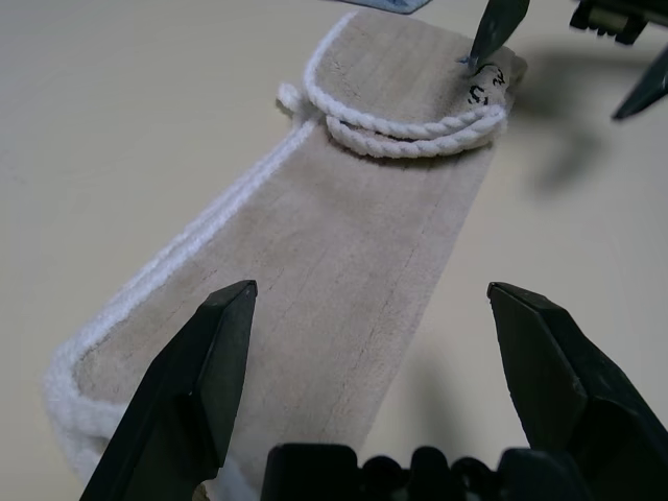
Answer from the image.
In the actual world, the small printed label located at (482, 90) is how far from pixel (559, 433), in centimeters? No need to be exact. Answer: Approx. 23 cm.
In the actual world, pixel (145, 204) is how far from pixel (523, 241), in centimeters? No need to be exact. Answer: Approx. 21 cm.
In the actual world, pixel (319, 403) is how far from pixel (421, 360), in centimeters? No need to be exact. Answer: Approx. 5 cm.
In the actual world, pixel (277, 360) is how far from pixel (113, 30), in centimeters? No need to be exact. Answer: Approx. 41 cm.
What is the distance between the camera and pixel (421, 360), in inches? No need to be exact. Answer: Approx. 7 in.
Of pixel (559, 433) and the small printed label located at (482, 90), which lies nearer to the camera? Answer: Pixel (559, 433).
